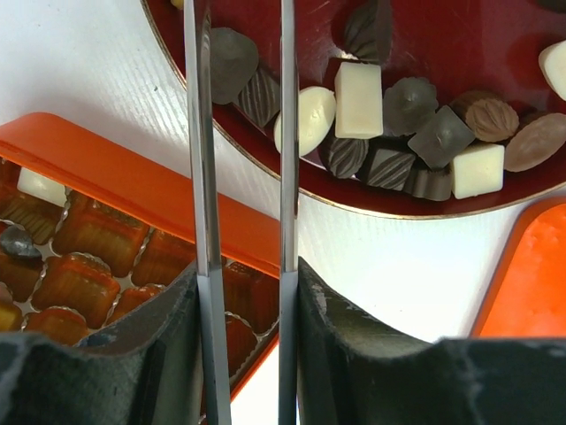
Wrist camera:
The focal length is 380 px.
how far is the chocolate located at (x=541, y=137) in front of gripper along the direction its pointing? 7.8 centimeters
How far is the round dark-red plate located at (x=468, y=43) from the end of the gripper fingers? 16.0 centimeters
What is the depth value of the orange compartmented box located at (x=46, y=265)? 20.9 centimeters
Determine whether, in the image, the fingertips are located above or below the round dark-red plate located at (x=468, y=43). below
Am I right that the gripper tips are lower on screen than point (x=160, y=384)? no
